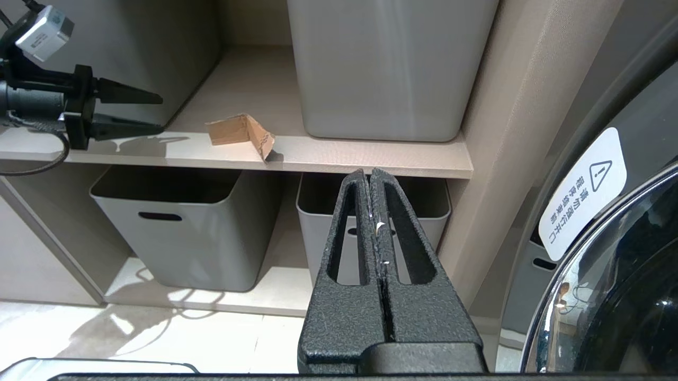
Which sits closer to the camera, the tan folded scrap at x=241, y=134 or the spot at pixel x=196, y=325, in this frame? the tan folded scrap at x=241, y=134
